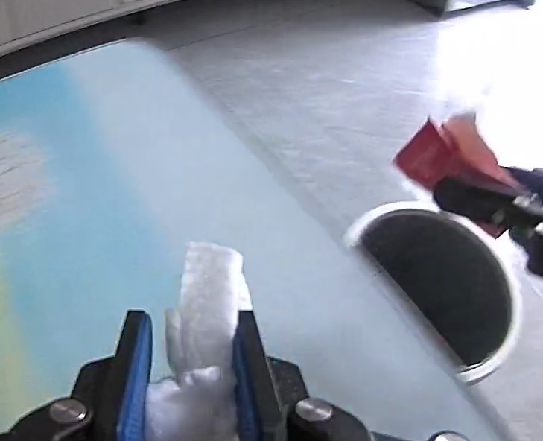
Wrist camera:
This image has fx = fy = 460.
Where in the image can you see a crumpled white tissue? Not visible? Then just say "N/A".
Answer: (202, 351)
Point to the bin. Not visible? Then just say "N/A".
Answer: (444, 276)
